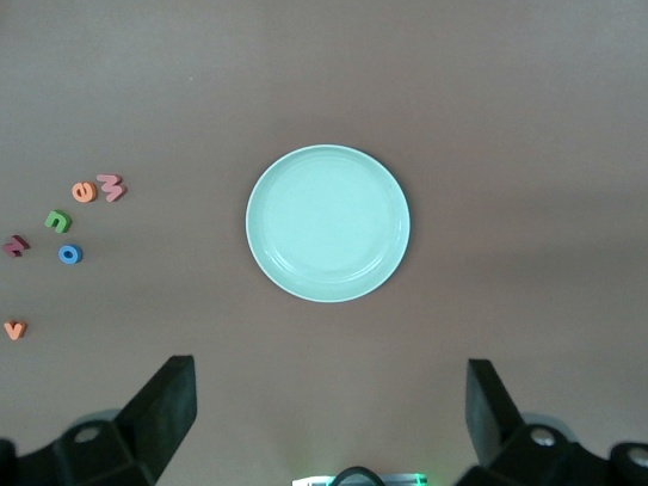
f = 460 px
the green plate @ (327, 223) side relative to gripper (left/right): left
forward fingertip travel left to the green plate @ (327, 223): 16 inches
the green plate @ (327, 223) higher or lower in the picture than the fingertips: higher
